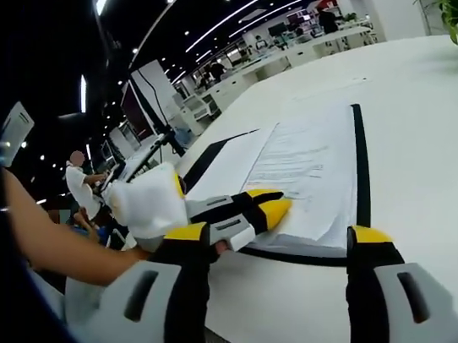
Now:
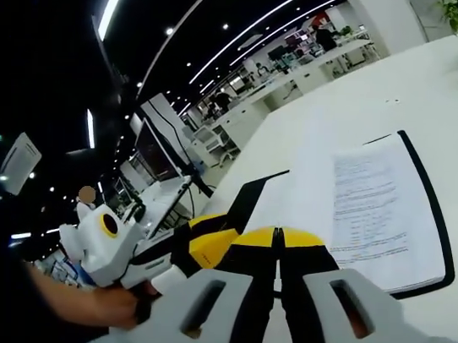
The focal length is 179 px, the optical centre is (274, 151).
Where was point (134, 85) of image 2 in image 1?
[129, 51]
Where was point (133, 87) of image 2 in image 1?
[128, 53]
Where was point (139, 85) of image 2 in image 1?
[134, 51]
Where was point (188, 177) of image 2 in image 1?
[162, 135]
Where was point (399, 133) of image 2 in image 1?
[352, 105]
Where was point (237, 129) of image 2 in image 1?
[224, 99]
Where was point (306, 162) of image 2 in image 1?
[263, 127]
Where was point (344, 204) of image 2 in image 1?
[276, 163]
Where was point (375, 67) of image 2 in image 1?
[359, 50]
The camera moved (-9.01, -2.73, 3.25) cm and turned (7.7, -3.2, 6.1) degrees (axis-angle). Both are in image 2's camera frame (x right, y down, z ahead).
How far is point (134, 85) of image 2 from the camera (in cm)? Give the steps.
Match in image 1: (129, 51)
Lens distortion: too large to triangulate
Depth ~ 302.1 cm
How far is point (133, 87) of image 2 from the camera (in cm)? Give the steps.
Match in image 1: (128, 53)
Lens distortion: too large to triangulate
Depth ~ 304.9 cm
